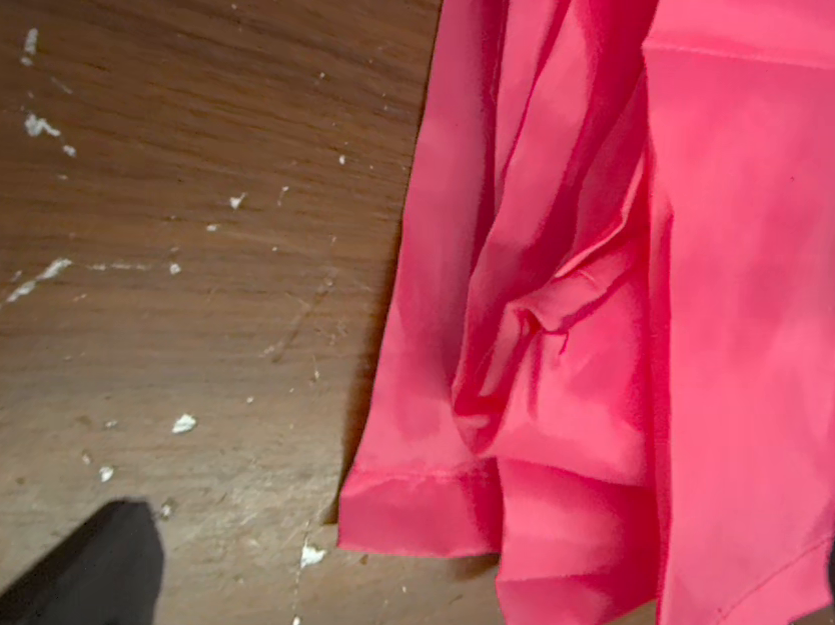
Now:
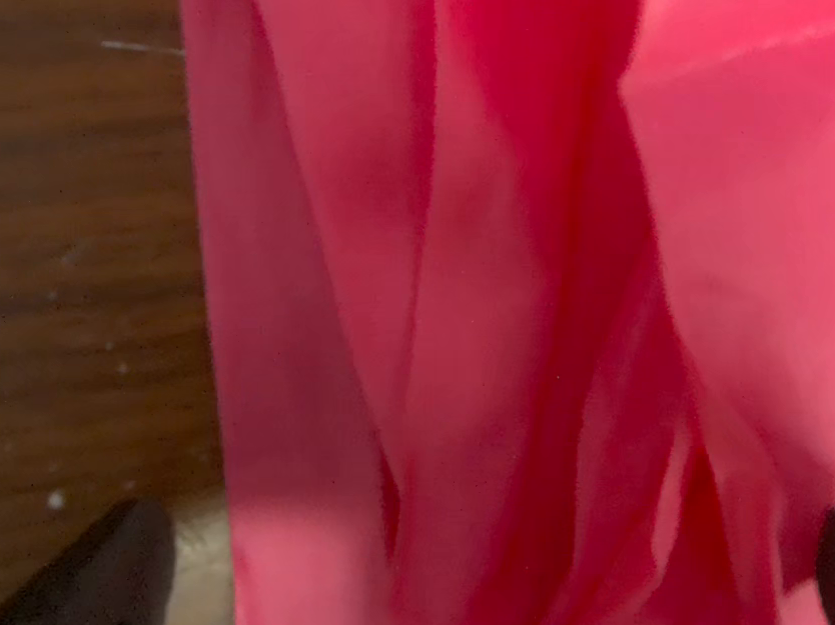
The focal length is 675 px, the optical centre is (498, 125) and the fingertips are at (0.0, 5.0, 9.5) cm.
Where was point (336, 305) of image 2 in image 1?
[495, 104]
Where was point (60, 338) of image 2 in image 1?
[367, 83]
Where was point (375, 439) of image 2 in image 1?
[485, 177]
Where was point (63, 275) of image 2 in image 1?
[377, 54]
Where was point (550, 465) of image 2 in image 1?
[568, 198]
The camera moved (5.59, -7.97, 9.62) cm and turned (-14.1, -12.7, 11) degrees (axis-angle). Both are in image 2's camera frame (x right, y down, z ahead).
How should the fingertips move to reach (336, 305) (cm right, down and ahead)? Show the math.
Match in image 1: (495, 104)
Lens distortion: small
With the camera's turn undone = (495, 104) rotated by (14.1, 12.7, -11) degrees = (629, -83)
Disparity in y = -83 − 305 = -388 px
Pixels from centre = -83 − 125 = -208 px
Depth = (focal length × move down − pixels from centre × move ahead) / disparity = (675 × (-7.97) − (-208) × 9.62) / (-388) = (-5379.75 − (-2000.96)) / (-388) = -3378.79 / (-388) = 8.7 cm
Right of the camera = (x − centre x) × depth / focal length = (336 − 498) × 8.7 / 675 = -2.1 cm
Down from the camera = (y − centre y) × depth / focal length = (305 − 125) × 8.7 / 675 = 2.3 cm
From the fingertips = (right, down, depth) − fingertips = (-2.1, 2.3, 8.7) − (0.0, 5.0, 9.5) = (-2.1, -2.7, -0.8) cm
Would closing now pinch that exact spot? no
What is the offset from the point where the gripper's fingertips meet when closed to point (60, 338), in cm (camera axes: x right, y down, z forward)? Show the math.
Match in image 1: (367, 83)
Lens distortion: small
With the camera's turn undone = (367, 83) rotated by (14.1, 12.7, -11) degrees = (494, -74)
Disparity in x = 494 − 60 = 434 px
Pixels from centre = 494 − 498 = -4 px
Depth = (focal length × move right − pixels from centre × move ahead) / disparity = (675 × 5.59 − (-4) × 9.62) / 434 = (3773.25 − (-38.48)) / 434 = 3811.73 / 434 = 8.8 cm
Right of the camera ≈ -5.7 cm
Down from the camera ≈ 2.6 cm
From the fingertips = (right, down, depth) − fingertips = (-5.7, 2.6, 8.8) − (0.0, 5.0, 9.5) = (-5.7, -2.4, -0.7) cm
Would closing now pinch that exact spot? no
